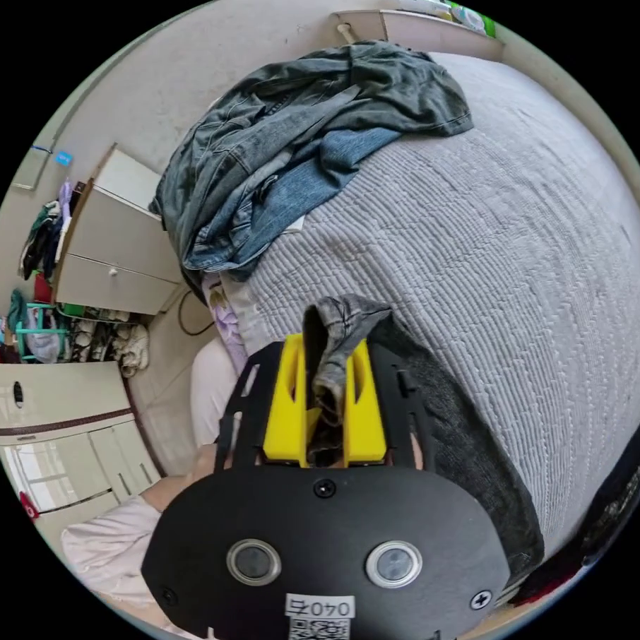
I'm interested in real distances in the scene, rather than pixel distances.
the spot at x=275, y=262–the spot at x=236, y=188 distance - 5.1 in
spatial distance the spot at x=290, y=162 to the spot at x=357, y=257 - 7.8 in
nearer of the spot at x=236, y=188 and the spot at x=169, y=343 - The spot at x=236, y=188
the spot at x=275, y=262 distance from lens - 10.4 in
larger camera distance the spot at x=470, y=275 or the spot at x=334, y=193 - The spot at x=334, y=193
camera range to the spot at x=290, y=162 - 10.2 in
